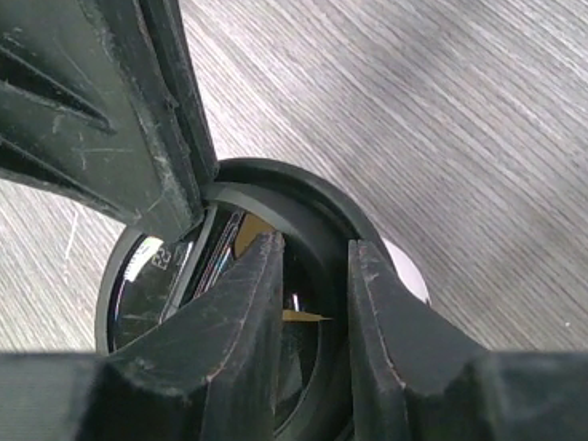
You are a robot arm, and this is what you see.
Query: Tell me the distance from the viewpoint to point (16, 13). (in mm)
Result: Approximately 115 mm
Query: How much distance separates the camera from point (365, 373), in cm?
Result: Approximately 7.3 cm
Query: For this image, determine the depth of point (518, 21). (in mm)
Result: Approximately 250 mm
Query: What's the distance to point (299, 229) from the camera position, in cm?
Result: Approximately 14.6 cm
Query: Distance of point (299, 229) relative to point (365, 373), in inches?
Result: Approximately 3.0 in
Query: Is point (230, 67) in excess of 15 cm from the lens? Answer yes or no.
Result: Yes
